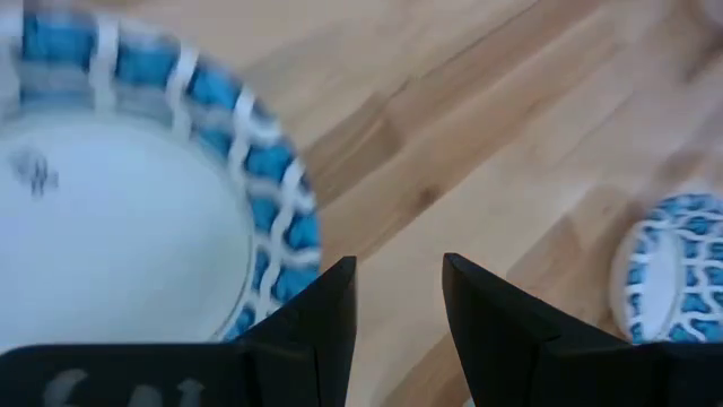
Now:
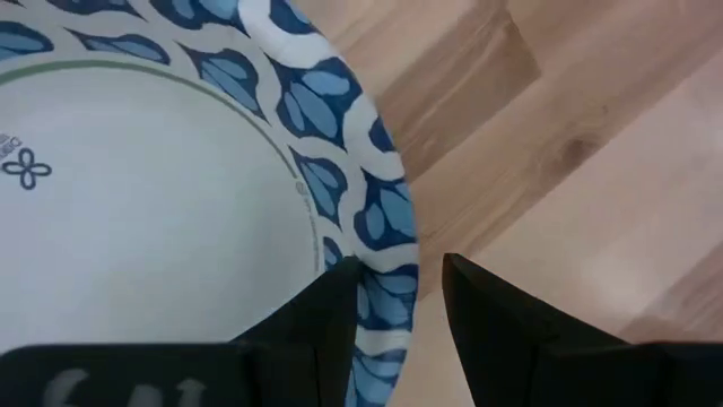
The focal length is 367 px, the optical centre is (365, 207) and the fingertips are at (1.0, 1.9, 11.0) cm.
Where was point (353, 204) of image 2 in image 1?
[283, 222]
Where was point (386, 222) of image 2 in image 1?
[303, 235]
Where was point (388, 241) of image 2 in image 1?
[302, 249]
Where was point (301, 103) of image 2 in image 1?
[257, 156]
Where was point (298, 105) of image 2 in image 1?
[256, 161]
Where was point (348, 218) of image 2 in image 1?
[277, 234]
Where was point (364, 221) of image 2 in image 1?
[288, 235]
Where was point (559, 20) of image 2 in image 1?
[417, 116]
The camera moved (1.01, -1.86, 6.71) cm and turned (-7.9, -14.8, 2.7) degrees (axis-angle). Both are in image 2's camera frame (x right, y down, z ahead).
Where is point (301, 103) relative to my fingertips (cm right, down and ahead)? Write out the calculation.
Same point in image 1: (257, 156)
Lens distortion: small
Without the rotation = (257, 156) rotated by (7.9, 14.8, -2.7) degrees = (350, 109)
Parallax in x = 350 − 301 = 49 px
Pixels from centre = 350 − 365 = -15 px
Depth = (focal length × move right − pixels from centre × move ahead) ÷ parallax = (367 × 1.01 − (-15) × 6.71) ÷ 49 = (370.67 − (-100.65)) ÷ 49 = 471.32 ÷ 49 = 9.6 cm
Right of the camera = (x − centre x) × depth ÷ focal length = (301 − 365) × 9.6 ÷ 367 = -1.7 cm
Down from the camera = (y − centre y) × depth ÷ focal length = (103 − 207) × 9.6 ÷ 367 = -2.7 cm
Offset = (right, down, depth) − fingertips = (-1.7, -2.7, 9.6) − (1.0, 1.9, 11.0) = (-2.7, -4.6, -1.4) cm
Is that point where the fingertips would close? no
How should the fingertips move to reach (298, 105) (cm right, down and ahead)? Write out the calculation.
Same point in image 1: (256, 161)
Lens distortion: small
Without the rotation = (256, 161) rotated by (7.9, 14.8, -2.7) degrees = (349, 114)
Parallax in x = 349 − 298 = 51 px
Pixels from centre = 349 − 365 = -16 px
Depth = (focal length × move right − pixels from centre × move ahead) ÷ parallax = (367 × 1.01 − (-16) × 6.71) ÷ 51 = (370.67 − (-107.36)) ÷ 51 = 478.03 ÷ 51 = 9.4 cm
Right of the camera = (x − centre x) × depth ÷ focal length = (298 − 365) × 9.4 ÷ 367 = -1.7 cm
Down from the camera = (y − centre y) × depth ÷ focal length = (105 − 207) × 9.4 ÷ 367 = -2.6 cm
Offset = (right, down, depth) − fingertips = (-1.7, -2.6, 9.4) − (1.0, 1.9, 11.0) = (-2.7, -4.5, -1.6) cm
Is that point where the fingertips would close? no
